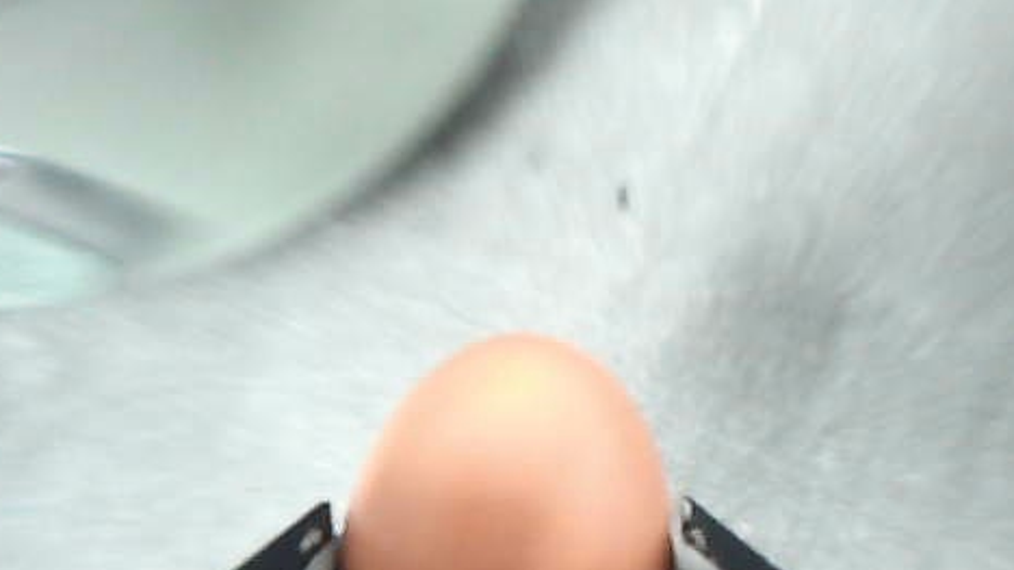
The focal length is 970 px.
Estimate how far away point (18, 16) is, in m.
0.127
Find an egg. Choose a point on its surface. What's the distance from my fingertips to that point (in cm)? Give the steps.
Where the fingertips would meet: pixel (503, 527), depth ≈ 13.4 cm
Egg: pixel (503, 558), depth ≈ 10.5 cm
Ahead = object depth - fingertip depth = 10.5 - 13.4 = -2.9 cm
Right of the fingertips ≈ 0.0 cm
Down from the fingertips ≈ -0.2 cm
Straight-line distance = √(ahead² + right² + down²) = √((-2.9)² + 0.0² + (-0.2)²) = 2.9 cm
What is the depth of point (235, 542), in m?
0.252
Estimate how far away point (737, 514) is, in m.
0.233
